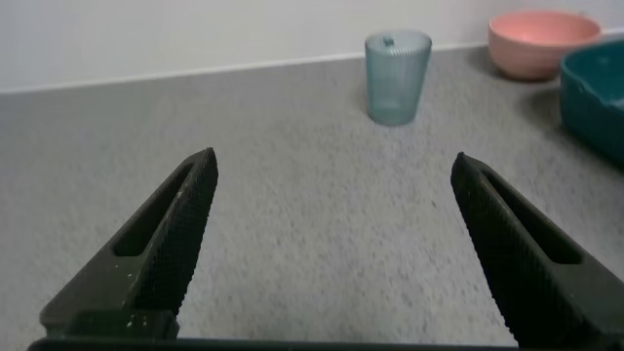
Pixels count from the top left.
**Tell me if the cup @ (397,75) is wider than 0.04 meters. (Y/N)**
Y

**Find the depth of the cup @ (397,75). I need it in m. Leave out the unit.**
0.393

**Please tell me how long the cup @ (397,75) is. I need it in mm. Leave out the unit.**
135

